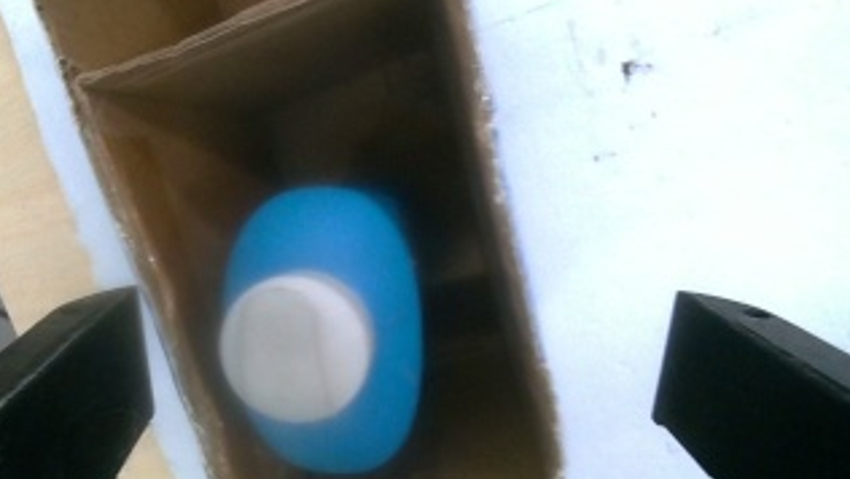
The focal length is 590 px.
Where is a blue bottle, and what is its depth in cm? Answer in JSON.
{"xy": [321, 326], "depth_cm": 12.0}
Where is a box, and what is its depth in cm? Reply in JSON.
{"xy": [216, 127], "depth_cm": 23.2}
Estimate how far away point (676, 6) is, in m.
0.266
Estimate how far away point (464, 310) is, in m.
0.307
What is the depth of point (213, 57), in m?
0.154
